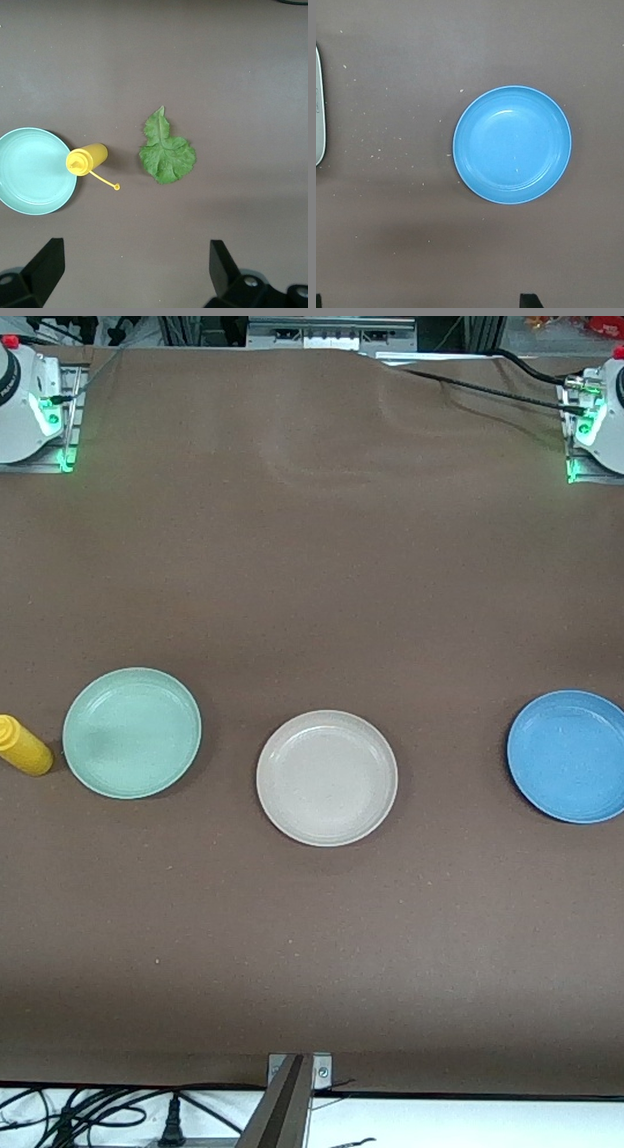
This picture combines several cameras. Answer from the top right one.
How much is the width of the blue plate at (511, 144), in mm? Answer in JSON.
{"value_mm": 199}
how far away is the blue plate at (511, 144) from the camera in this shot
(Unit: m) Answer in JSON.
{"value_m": 0.573}
